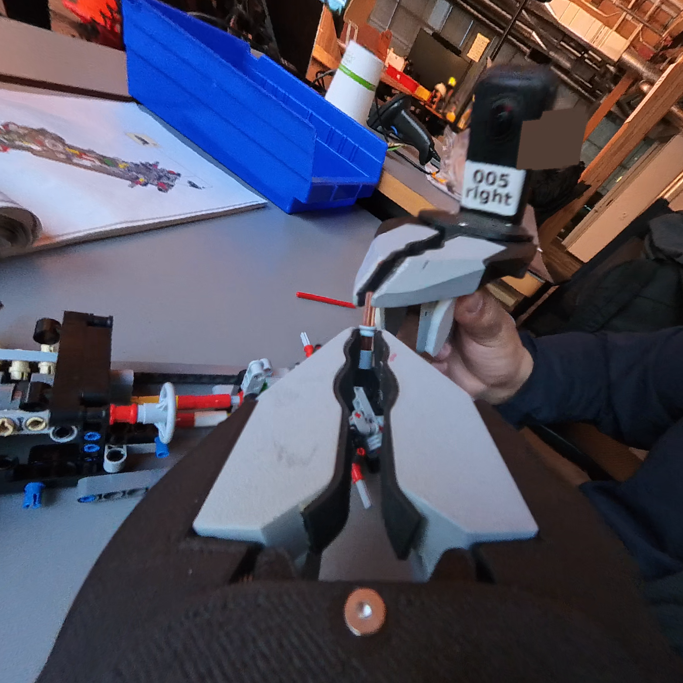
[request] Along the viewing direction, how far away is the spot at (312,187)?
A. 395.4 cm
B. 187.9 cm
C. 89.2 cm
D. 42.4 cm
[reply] D.
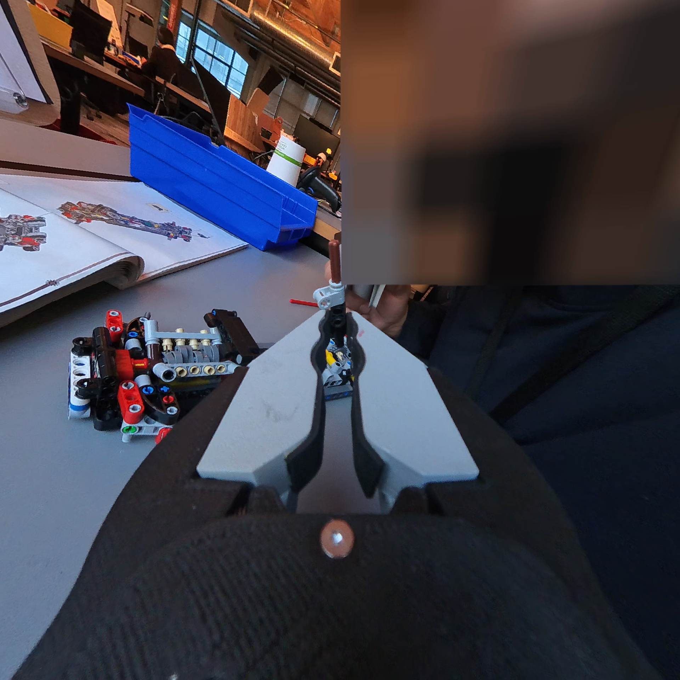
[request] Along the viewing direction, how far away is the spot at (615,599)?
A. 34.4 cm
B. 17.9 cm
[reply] B.
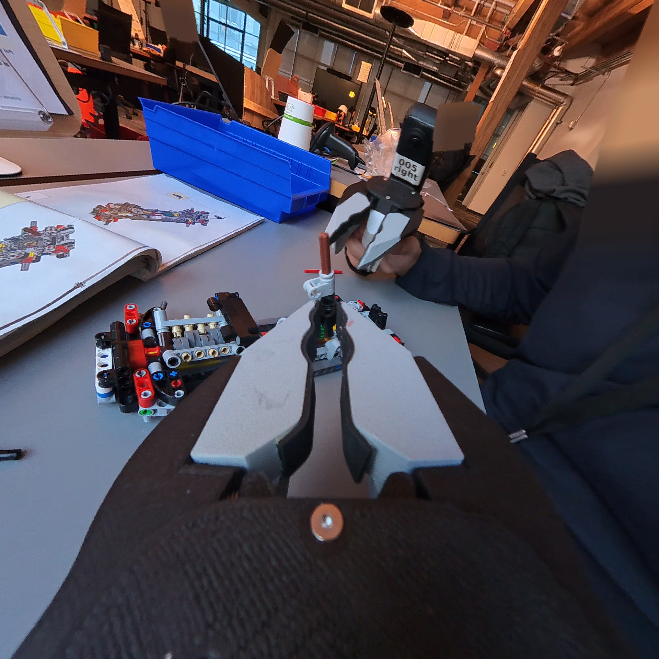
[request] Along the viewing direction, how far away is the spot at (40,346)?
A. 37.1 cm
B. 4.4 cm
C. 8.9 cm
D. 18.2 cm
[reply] D.
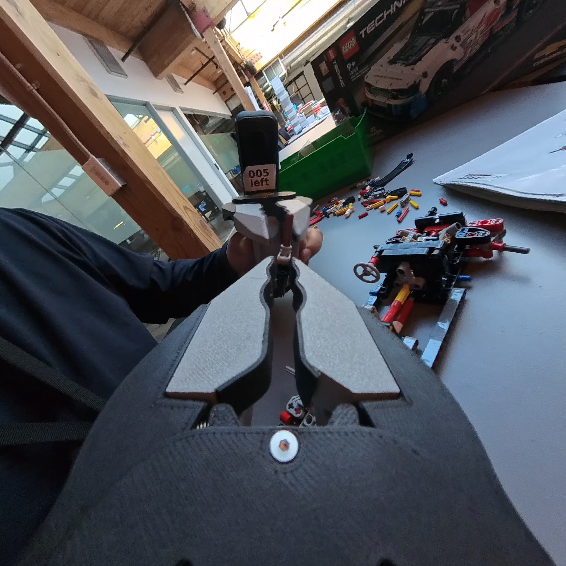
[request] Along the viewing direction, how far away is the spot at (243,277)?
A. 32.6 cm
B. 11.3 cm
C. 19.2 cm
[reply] B.
